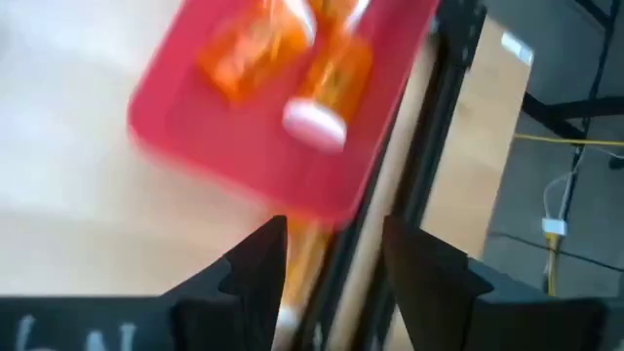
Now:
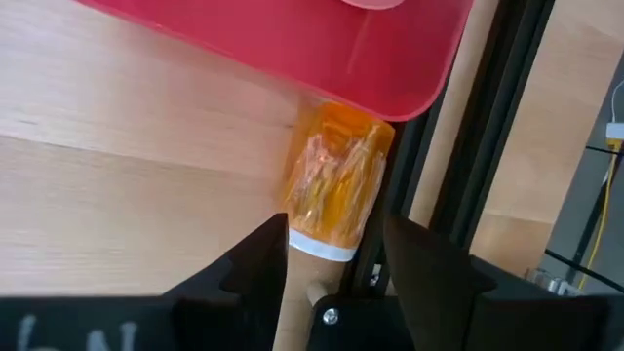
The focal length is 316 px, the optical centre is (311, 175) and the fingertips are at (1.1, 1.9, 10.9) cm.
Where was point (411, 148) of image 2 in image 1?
[344, 247]
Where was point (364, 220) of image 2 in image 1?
[308, 297]
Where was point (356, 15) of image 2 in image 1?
[311, 153]
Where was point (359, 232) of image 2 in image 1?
[304, 305]
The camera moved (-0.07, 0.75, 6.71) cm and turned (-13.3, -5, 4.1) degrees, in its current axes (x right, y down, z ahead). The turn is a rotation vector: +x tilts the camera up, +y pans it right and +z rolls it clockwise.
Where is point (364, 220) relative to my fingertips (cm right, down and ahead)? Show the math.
Same point in image 1: (308, 297)
Lens distortion: small, but the parallax is too slight for a reliable depth
Depth by eye ≈ 16.9 cm
Right of the camera = (x − centre x) × depth / focal length = (364 − 311) × 16.9 / 316 = 2.8 cm
Down from the camera = (y − centre y) × depth / focal length = (220 − 175) × 16.9 / 316 = 2.4 cm
From the fingertips = (right, down, depth) − fingertips = (2.8, 2.4, 16.9) − (1.1, 1.9, 10.9) = (1.7, 0.5, 6.0) cm
Between the fingers? no
